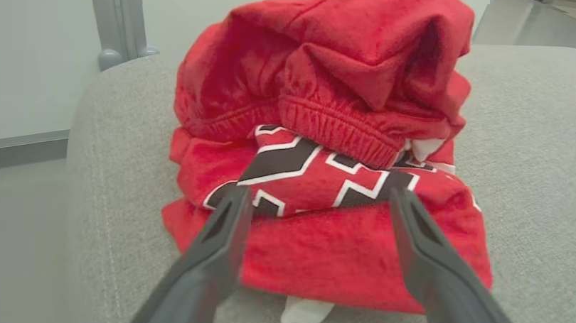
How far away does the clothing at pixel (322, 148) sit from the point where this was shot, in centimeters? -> 15.6 cm
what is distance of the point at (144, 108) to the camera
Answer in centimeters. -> 29.6 cm
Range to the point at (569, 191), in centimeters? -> 28.5 cm
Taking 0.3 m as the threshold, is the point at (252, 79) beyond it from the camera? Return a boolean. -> False
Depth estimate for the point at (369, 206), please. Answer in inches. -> 5.6 in
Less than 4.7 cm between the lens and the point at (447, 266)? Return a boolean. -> False
